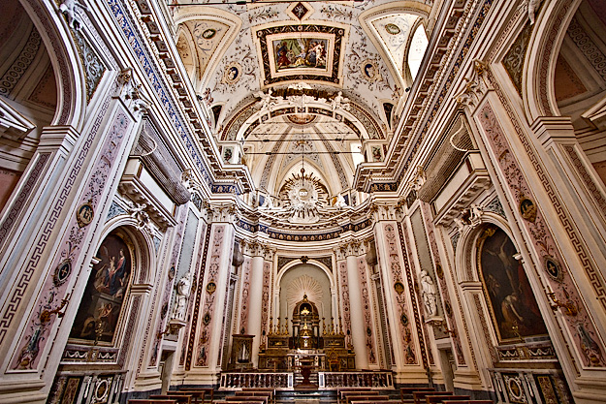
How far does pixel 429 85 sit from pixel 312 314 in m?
11.8

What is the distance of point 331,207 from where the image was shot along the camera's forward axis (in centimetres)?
1797

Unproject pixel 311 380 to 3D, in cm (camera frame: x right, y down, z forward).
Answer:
(34, 689, 1238)

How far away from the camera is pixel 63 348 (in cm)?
480

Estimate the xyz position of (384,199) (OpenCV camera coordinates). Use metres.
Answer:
(3.23, -0.12, 12.73)

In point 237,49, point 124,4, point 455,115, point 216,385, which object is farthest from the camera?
point 237,49

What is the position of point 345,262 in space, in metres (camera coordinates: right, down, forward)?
(2.14, 3.02, 16.11)

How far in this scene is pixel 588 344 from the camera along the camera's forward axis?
4242mm

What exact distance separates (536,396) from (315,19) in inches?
488

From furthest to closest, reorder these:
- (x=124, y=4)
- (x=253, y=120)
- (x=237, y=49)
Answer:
(x=253, y=120) > (x=237, y=49) > (x=124, y=4)

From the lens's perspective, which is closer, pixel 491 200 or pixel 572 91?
pixel 572 91

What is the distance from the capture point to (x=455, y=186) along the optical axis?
318 inches

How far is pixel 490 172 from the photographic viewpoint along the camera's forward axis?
6.31m

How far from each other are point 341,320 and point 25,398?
12.7 metres

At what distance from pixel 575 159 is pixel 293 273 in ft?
45.0

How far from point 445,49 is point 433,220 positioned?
456 cm

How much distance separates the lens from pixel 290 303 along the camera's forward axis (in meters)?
16.4

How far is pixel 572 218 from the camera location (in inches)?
179

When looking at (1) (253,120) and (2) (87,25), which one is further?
(1) (253,120)

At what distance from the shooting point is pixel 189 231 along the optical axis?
10617mm

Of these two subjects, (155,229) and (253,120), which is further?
(253,120)

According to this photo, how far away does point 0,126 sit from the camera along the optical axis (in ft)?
15.4

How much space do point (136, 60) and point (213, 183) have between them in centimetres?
648
